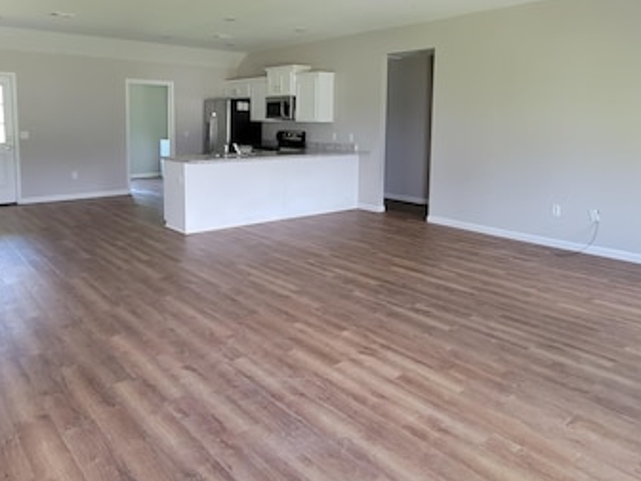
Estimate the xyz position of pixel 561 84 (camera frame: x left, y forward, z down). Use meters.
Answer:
(-2.56, 5.18, -1.69)

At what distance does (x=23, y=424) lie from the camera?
2.29 meters

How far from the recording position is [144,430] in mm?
2291

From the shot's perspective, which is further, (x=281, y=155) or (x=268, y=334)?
(x=281, y=155)

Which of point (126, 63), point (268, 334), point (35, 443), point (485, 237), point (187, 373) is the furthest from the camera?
point (126, 63)

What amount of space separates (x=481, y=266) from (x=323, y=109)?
3916 millimetres

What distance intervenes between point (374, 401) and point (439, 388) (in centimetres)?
38

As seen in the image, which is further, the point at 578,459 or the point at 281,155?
the point at 281,155

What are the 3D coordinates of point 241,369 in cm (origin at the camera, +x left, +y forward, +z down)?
(45, 284, 68)

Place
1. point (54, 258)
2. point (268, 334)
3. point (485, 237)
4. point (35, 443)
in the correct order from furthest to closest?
1. point (485, 237)
2. point (54, 258)
3. point (268, 334)
4. point (35, 443)

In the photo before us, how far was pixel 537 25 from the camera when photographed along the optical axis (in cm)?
521

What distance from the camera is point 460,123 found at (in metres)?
6.13

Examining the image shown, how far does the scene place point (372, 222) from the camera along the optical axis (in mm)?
6683

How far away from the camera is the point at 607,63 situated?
4.82m

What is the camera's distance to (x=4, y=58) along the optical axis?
6849 mm

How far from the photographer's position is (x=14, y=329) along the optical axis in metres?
3.22

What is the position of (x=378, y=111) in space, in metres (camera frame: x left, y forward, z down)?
(-0.85, 7.11, -1.95)

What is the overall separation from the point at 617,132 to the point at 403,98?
363cm

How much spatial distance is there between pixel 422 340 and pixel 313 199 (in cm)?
406

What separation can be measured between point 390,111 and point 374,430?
6544 millimetres

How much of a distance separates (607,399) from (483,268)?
2.17 m

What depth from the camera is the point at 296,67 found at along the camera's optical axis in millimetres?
7719

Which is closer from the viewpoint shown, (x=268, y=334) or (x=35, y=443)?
(x=35, y=443)
